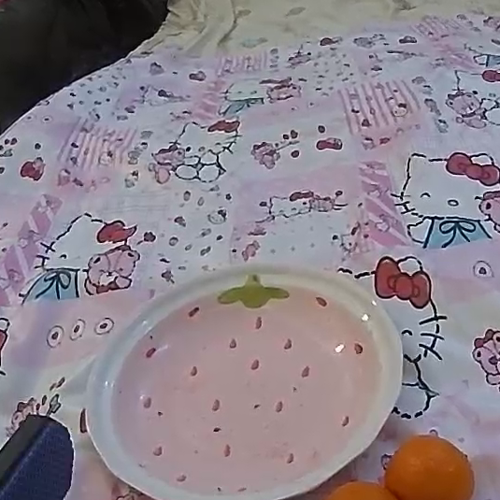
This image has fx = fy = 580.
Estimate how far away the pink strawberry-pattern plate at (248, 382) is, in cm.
35.4
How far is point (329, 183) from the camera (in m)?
0.527
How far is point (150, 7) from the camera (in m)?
1.202
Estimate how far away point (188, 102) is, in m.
0.740
